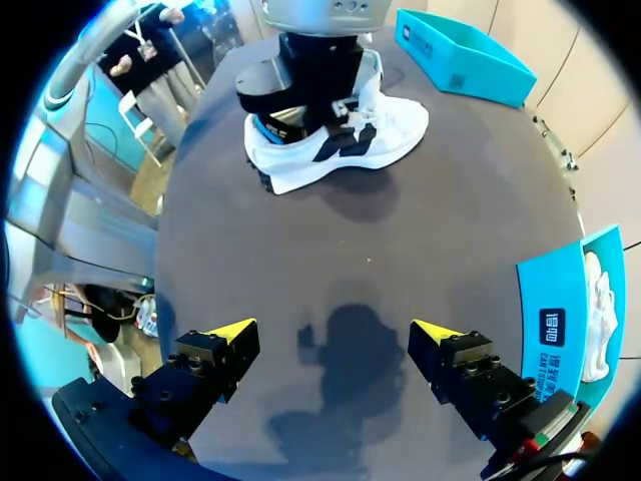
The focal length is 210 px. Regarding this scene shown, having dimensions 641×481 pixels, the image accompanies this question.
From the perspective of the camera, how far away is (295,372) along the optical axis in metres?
0.246

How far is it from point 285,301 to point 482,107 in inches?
23.23

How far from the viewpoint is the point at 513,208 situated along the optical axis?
0.270m

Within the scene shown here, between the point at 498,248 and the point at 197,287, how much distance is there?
0.483 m

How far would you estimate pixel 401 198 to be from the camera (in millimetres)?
291

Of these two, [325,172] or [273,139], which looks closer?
[273,139]

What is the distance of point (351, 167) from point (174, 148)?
2.081 metres

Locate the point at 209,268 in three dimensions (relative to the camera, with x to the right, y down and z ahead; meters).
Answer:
(-0.197, 0.034, 0.291)

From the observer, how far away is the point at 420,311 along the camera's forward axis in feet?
0.826

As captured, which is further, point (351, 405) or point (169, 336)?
point (169, 336)

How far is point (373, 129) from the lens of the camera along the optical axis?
0.837 ft

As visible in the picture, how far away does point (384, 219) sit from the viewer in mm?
285

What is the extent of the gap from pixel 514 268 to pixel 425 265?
0.170 metres

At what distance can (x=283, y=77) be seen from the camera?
139 mm

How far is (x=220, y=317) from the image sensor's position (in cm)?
27.1

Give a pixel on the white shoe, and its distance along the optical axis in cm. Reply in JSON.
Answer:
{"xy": [371, 135], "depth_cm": 25.9}

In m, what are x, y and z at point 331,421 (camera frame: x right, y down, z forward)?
(-0.005, 0.247, 0.223)

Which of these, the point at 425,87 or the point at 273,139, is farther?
the point at 425,87
